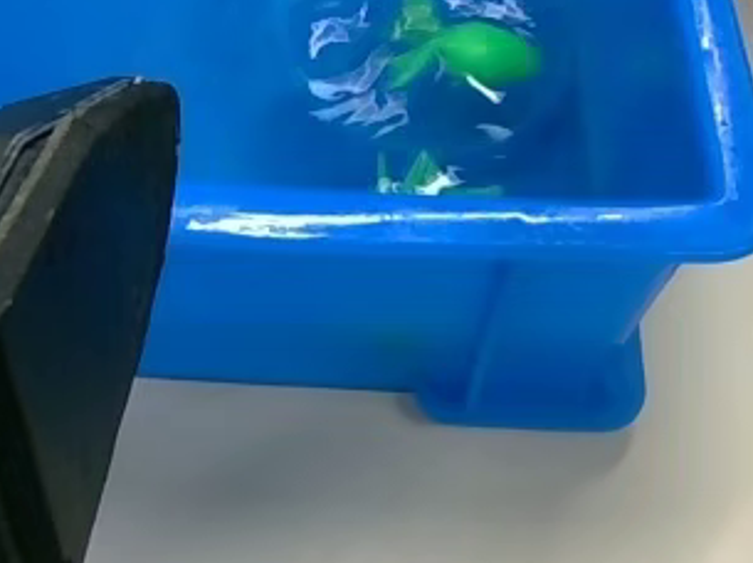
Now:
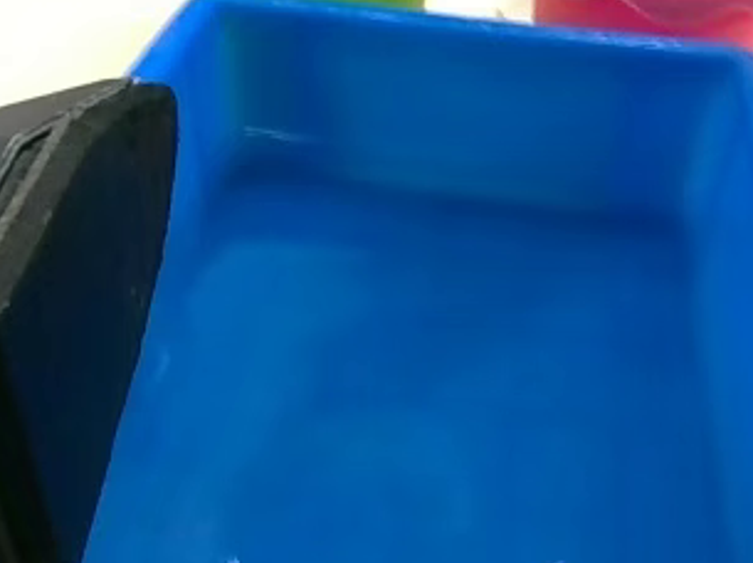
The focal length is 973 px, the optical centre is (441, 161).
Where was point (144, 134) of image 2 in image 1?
on the gripper
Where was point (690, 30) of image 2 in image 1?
out of view
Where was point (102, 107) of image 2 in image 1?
on the gripper
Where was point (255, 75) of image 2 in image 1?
out of view
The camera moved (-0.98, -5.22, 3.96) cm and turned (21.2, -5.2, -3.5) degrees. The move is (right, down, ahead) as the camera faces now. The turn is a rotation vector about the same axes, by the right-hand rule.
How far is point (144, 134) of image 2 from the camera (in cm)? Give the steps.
Match in image 1: it moves with the camera, so can't triangulate
Estimated depth ≈ 8.4 cm
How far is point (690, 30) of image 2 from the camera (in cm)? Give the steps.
Match in image 1: out of view, so can't triangulate
Estimated depth ≈ 36.1 cm
